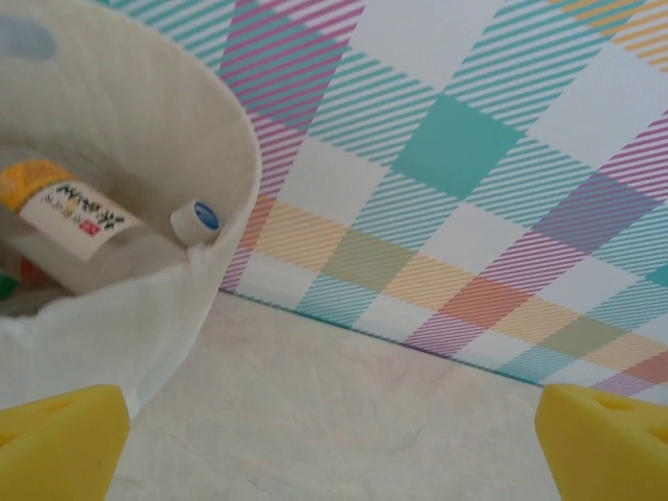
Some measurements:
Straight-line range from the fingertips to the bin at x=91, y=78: 33.6 cm.
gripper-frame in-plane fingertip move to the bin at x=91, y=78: Left 18.5 cm and up 5.5 cm.
